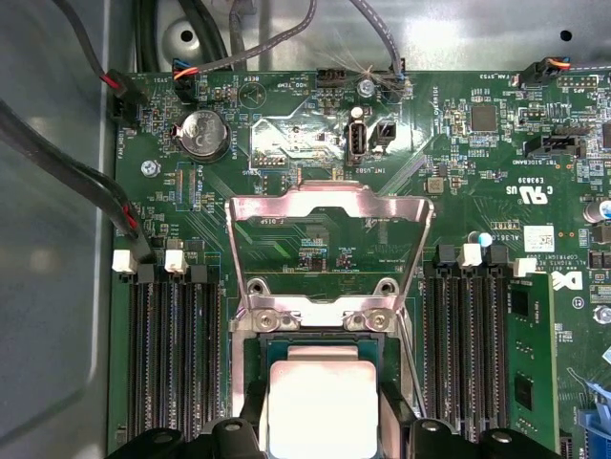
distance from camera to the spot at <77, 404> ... 5.6 inches
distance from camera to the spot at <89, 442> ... 5.9 inches
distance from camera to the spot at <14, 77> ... 4.4 inches
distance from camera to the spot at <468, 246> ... 5.7 inches
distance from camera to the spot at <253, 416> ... 4.6 inches
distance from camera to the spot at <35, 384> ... 4.7 inches
